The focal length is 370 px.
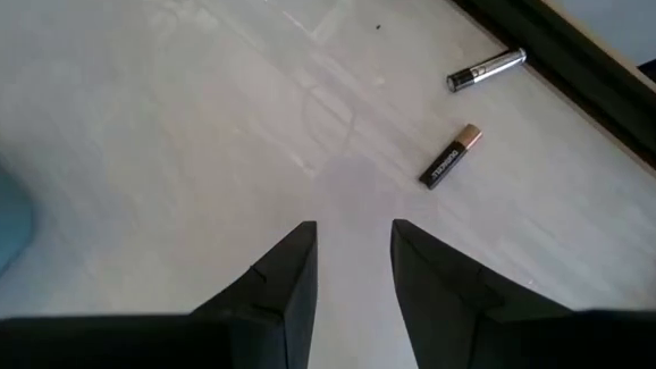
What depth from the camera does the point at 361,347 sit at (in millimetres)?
221

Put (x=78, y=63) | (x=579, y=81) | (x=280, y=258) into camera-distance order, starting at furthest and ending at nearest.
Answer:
(x=78, y=63) > (x=579, y=81) > (x=280, y=258)

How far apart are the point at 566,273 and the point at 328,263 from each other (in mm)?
137

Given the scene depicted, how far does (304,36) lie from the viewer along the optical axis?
222 millimetres

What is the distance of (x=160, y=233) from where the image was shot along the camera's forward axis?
22.6 centimetres

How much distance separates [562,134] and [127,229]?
0.876 ft

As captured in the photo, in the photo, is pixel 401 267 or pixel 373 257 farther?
pixel 373 257

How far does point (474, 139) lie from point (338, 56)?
0.093 m

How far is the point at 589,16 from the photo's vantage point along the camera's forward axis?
210 millimetres

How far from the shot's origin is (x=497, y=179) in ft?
0.711

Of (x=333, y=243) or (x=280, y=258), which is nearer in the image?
(x=280, y=258)

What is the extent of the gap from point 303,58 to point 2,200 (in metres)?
0.196

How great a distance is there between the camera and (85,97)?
9.01 inches

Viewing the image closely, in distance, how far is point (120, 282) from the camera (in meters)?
0.228

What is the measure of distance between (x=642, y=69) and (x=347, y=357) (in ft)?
0.774

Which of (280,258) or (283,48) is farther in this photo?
(283,48)

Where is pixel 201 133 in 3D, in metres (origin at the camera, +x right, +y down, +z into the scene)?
(-0.078, -0.032, 0.225)

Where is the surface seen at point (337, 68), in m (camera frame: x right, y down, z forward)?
(0.006, -0.069, 0.221)

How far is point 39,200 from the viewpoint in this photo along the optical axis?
0.231 meters

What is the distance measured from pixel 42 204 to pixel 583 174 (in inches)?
13.04

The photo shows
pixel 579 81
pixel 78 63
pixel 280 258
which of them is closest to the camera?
pixel 280 258

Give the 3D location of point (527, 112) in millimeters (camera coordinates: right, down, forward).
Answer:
(116, -42, 215)

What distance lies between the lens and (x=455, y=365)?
0.069 m
